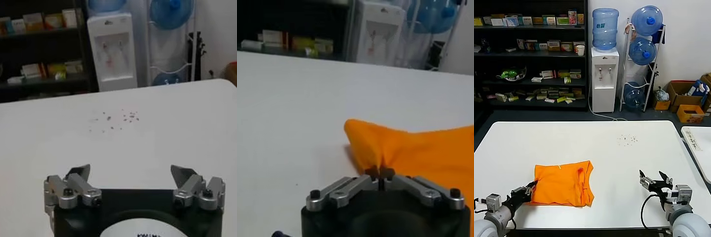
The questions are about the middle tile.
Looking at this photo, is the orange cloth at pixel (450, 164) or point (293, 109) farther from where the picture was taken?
Point (293, 109)

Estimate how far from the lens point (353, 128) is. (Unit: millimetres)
Approx. 285 mm

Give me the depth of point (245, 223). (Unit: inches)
Approx. 7.7 in

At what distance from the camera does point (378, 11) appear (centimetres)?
Approx. 137.0 cm

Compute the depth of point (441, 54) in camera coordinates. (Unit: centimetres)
Approx. 172.9 cm

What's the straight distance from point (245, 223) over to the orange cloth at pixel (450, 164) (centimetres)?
Approx. 25.4 cm

